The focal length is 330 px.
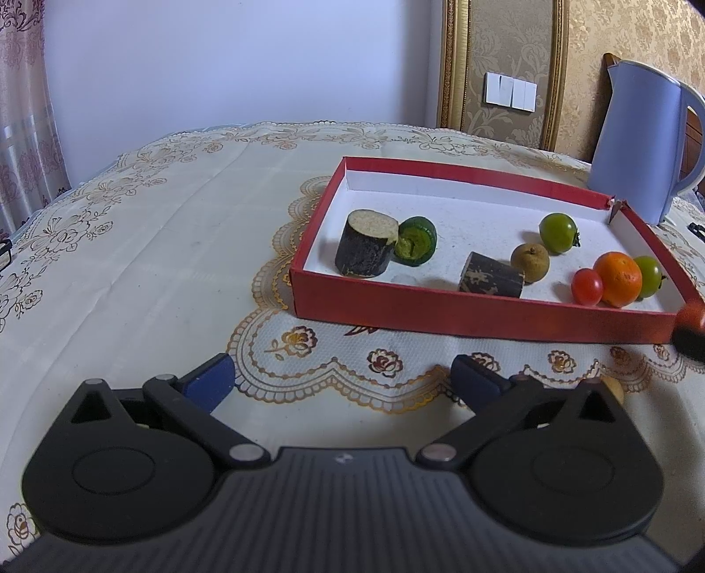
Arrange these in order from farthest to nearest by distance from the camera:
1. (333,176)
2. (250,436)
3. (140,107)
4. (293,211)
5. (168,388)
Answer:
(140,107)
(293,211)
(333,176)
(250,436)
(168,388)

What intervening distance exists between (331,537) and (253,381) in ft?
0.38

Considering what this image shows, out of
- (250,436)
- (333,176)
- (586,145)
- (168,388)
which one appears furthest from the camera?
(586,145)

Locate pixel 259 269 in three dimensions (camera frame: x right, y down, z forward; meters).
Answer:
(-0.058, -0.007, 0.219)

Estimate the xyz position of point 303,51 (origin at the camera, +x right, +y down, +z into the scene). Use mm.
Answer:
(-108, -601, 716)

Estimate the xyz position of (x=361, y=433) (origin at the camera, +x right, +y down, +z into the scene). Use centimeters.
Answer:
(0.7, 6.5, 12.8)

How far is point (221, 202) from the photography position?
1.008 ft

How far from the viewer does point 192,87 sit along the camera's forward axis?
28.88 inches

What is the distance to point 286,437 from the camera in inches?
4.93

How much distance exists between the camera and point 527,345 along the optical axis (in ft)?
0.54

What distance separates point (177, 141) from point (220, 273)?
1.540 feet

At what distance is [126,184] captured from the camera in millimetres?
371

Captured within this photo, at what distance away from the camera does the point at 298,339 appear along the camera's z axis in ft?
0.55

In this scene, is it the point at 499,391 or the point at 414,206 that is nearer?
the point at 499,391

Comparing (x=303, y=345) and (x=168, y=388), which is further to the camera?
(x=303, y=345)

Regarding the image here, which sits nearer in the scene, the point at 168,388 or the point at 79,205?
the point at 168,388

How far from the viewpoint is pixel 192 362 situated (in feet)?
0.51

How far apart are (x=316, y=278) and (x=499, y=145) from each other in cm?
53.0

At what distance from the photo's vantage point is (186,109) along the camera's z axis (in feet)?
2.52

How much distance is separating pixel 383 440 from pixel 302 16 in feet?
3.05

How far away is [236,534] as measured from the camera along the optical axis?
0.04 meters

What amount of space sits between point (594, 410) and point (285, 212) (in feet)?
0.88

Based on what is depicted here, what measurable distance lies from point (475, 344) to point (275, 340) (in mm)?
107
